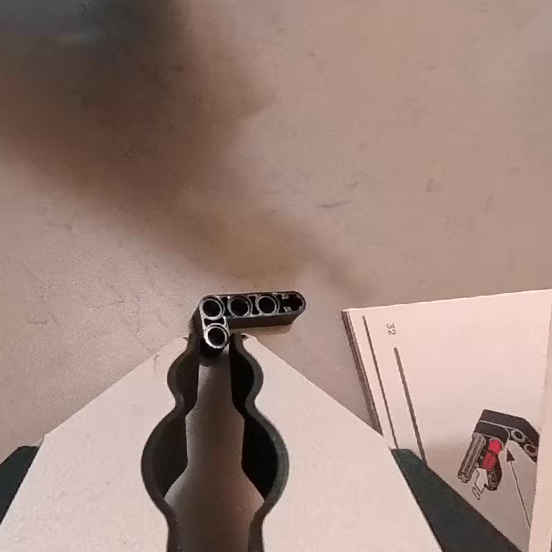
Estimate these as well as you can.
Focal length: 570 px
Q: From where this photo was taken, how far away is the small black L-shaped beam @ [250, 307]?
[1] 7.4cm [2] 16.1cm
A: 2
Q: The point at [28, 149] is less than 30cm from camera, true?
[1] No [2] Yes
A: 2
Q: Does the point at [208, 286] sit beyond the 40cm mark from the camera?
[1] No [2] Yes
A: 1
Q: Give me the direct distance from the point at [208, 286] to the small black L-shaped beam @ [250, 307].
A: 1.4cm
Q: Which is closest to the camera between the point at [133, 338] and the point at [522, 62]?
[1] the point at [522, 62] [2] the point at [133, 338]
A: 2
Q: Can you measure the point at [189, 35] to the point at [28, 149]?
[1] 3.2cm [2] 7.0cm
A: 2
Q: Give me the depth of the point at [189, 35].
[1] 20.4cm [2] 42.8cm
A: 1
